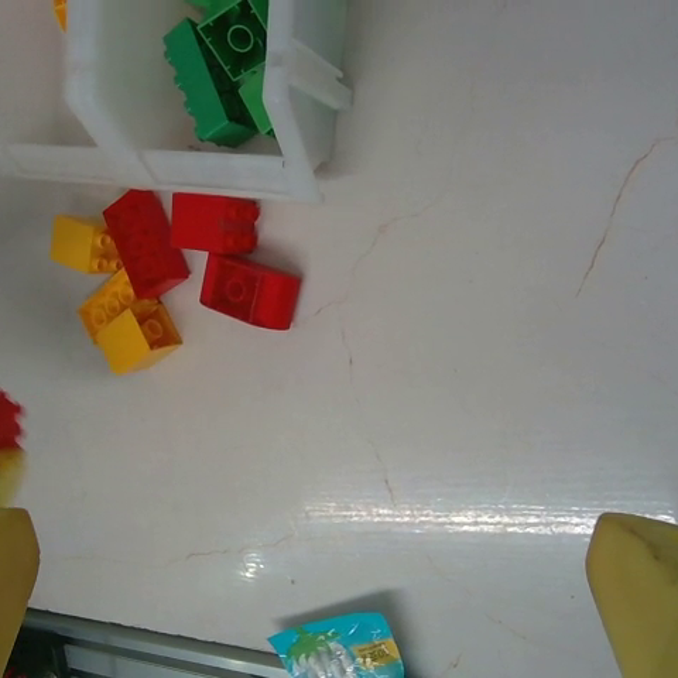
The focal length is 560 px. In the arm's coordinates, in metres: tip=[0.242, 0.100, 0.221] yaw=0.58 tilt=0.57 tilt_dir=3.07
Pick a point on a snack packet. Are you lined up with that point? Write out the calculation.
Snack packet: pixel (353, 646)
Where the gripper would land: (500, 357)
Offset right in the picture ~ -0.073 m
Offset up in the picture ~ -0.178 m
Picture right, in the arm's axes = (cos(yaw), sin(yaw)) = (cos(0.58), sin(0.58)) = (0.836, 0.548)
Picture up, in the arm's axes = (-sin(yaw), cos(yaw)) = (-0.548, 0.836)
Move = offset right * picture right + offset up * picture up = -0.073 * (0.836, 0.548) + (-0.178) * (-0.548, 0.836) = (0.037, -0.189) m
Target = tip + move = (0.242, 0.100) + (0.037, -0.189) = (0.279, -0.089) m
Distance to move = sqrt(0.037**2 + (-0.189)**2) = 0.193 m
Lined up (within 0.02 m)? 0.193 >= 0.02, so no
